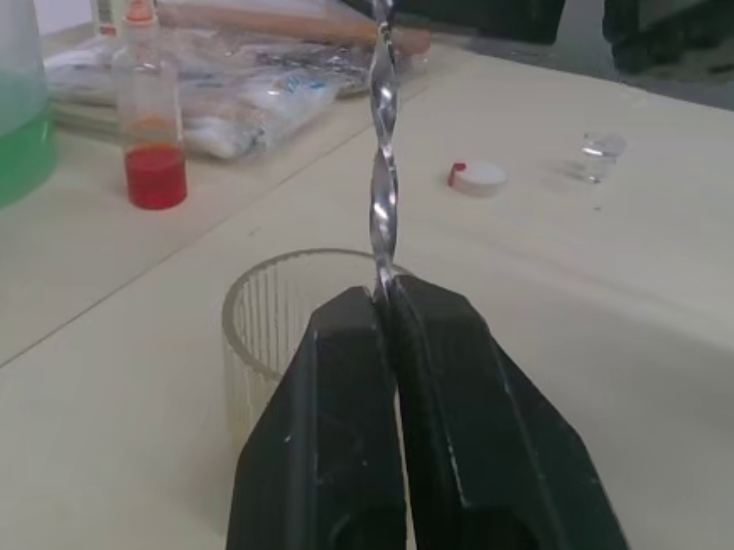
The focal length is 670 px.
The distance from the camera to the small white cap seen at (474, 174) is 45.1cm.
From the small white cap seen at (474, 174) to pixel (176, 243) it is 20.2cm.
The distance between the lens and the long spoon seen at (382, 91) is 11.1cm.
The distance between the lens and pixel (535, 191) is 45.5cm.
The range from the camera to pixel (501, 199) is 44.4cm.
